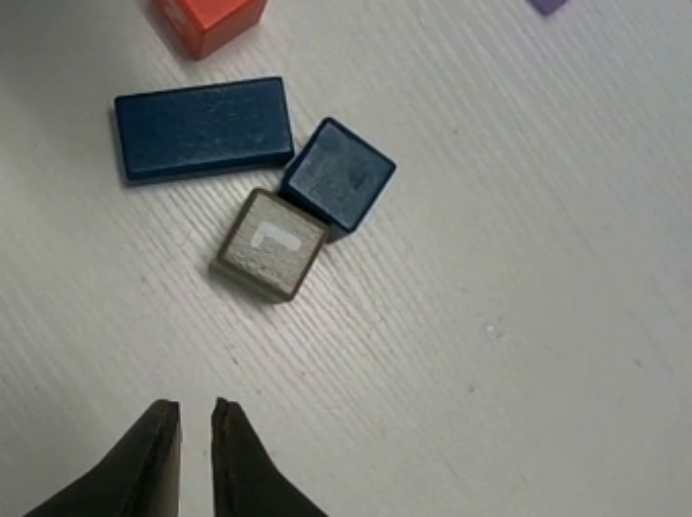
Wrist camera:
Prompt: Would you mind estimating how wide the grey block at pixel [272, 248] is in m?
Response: 0.028

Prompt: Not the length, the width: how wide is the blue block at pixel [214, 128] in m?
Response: 0.030

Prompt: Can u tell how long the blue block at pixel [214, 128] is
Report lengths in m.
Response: 0.060

